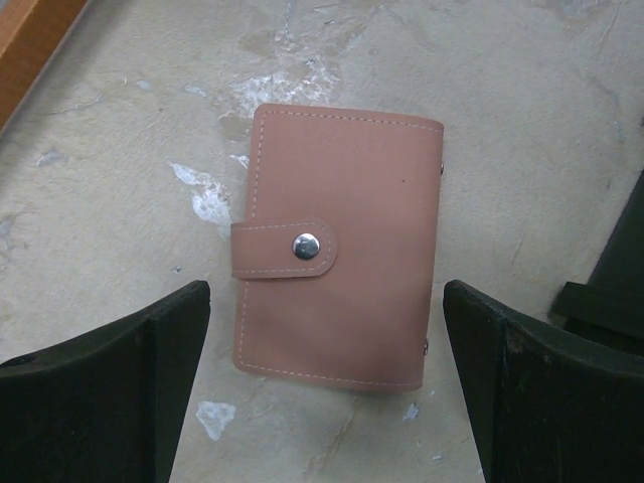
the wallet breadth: 78 mm
